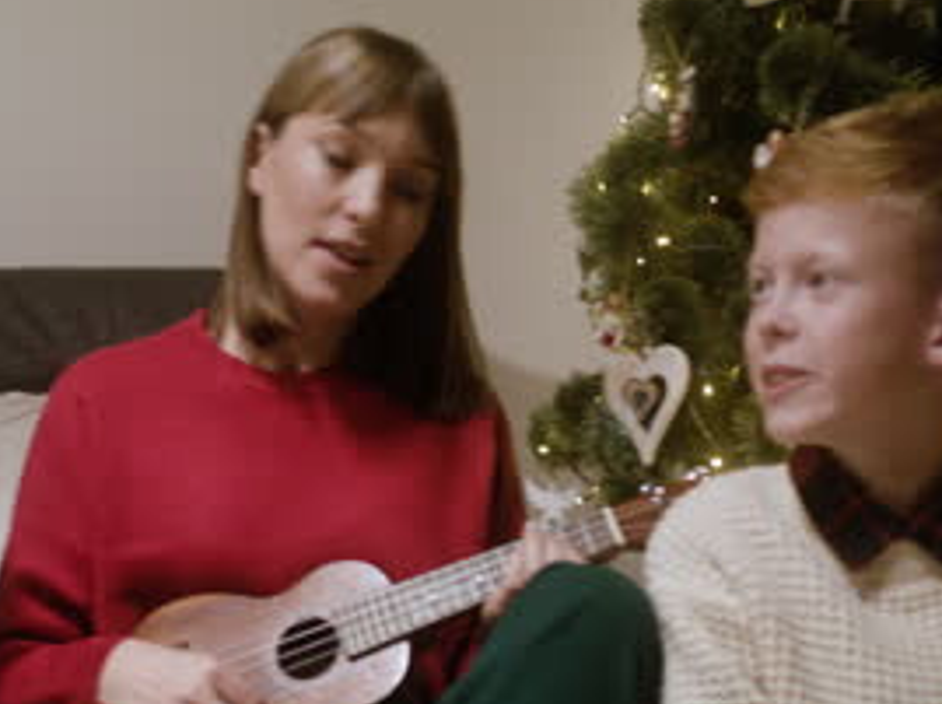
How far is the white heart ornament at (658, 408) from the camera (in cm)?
158.6
